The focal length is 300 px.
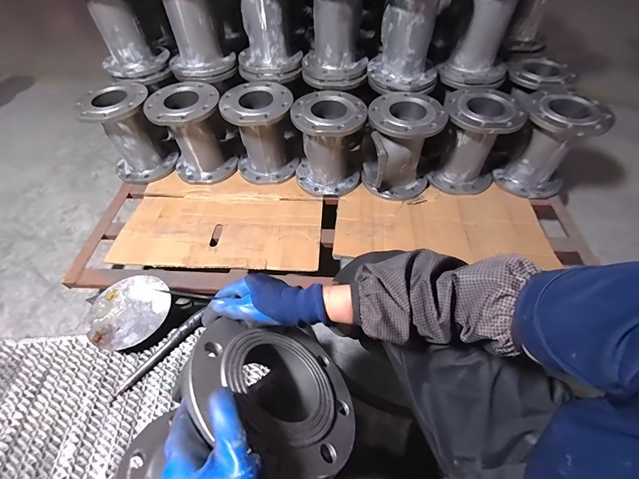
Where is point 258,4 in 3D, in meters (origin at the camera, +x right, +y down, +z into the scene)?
(-0.175, -0.671, 0.860)

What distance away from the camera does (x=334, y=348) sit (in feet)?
2.664

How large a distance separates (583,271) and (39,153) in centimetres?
201.3

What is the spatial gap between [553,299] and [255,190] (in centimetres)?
88.7

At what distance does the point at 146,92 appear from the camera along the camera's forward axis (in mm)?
905

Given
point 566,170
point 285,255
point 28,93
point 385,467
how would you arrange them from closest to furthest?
1. point 385,467
2. point 285,255
3. point 566,170
4. point 28,93

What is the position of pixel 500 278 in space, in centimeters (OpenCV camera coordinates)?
(17.6, 3.8, 29.2)

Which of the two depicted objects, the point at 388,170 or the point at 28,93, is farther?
the point at 28,93

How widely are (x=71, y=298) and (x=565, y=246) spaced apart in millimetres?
1486

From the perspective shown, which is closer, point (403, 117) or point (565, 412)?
point (565, 412)

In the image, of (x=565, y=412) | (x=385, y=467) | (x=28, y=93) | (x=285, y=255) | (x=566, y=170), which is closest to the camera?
(x=565, y=412)

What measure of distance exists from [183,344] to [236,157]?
684 millimetres

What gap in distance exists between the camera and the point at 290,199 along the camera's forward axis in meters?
0.982

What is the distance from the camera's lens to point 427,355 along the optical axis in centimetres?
41.3

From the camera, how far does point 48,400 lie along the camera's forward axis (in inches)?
22.85

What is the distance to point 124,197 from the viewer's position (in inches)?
40.00

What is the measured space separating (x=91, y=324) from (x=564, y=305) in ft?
2.549

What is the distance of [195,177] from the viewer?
1025 millimetres

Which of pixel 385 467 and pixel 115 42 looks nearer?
pixel 385 467

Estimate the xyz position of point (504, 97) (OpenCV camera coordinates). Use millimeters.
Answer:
(536, -410, 869)

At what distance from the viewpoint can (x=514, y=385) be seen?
380mm

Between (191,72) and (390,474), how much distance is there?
1216mm

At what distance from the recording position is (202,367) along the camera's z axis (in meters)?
0.312
